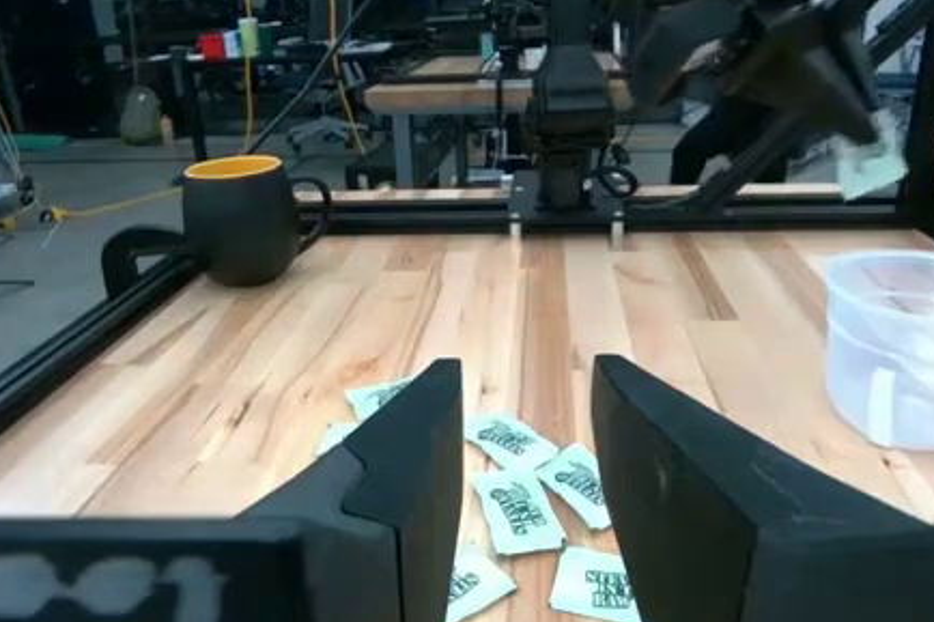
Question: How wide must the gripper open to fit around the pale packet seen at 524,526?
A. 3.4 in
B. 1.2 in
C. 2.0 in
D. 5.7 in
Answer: B

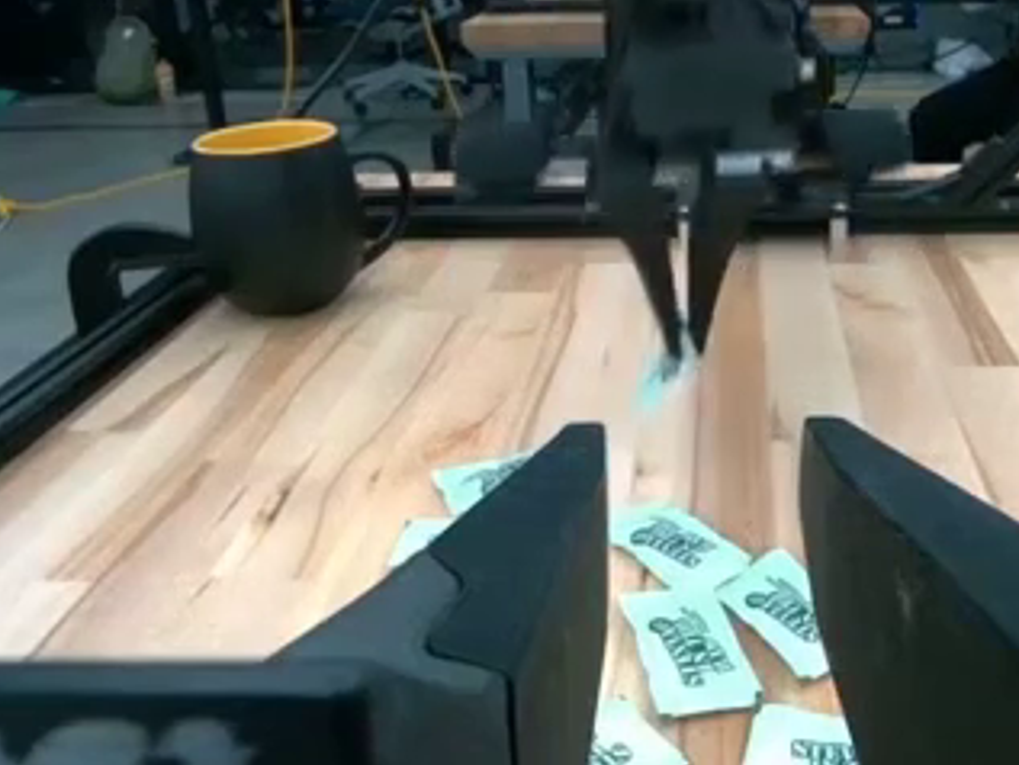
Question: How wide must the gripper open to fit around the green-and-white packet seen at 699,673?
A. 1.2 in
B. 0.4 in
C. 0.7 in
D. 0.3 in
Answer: A

